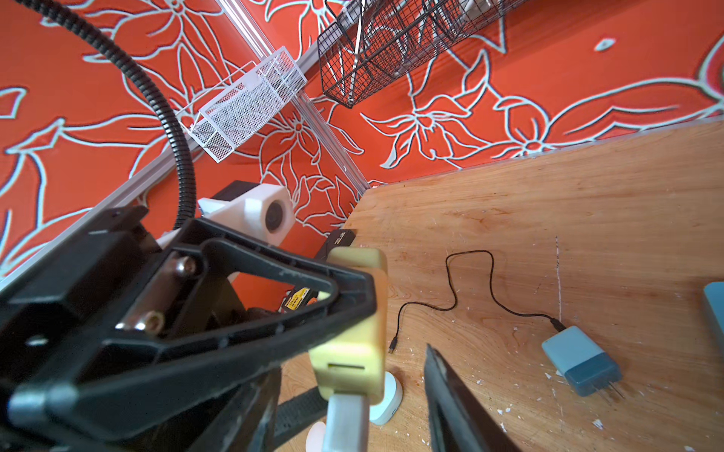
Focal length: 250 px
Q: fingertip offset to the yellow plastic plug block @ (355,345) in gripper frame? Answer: 0.0 cm to the left, 0.5 cm up, 0.4 cm forward.
